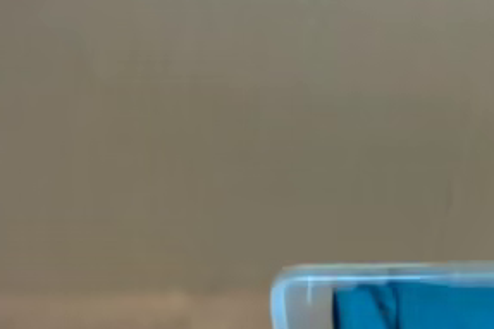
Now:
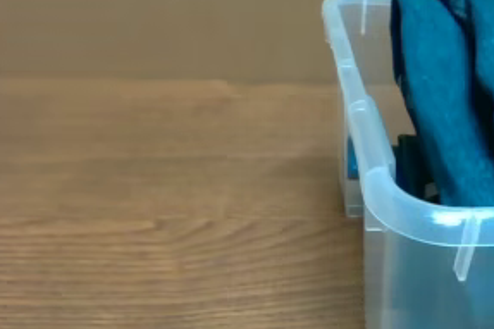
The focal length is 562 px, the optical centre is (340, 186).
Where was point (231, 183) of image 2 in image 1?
out of view
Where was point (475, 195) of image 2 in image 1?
out of view
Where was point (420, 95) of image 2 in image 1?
out of view
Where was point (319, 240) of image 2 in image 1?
out of view
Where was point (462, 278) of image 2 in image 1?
out of view
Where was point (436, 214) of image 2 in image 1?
out of view
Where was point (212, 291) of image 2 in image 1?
out of view
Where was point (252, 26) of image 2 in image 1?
[209, 246]
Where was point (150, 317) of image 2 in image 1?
out of view
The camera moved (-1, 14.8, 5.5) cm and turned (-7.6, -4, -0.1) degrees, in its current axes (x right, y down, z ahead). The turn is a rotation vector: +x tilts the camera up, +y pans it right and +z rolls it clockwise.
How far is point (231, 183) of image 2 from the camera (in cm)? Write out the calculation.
Same point in image 1: out of view, so can't triangulate
Depth ≈ 43.6 cm
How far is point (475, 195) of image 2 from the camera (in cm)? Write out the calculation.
Same point in image 1: out of view, so can't triangulate
Depth ≈ 22.5 cm
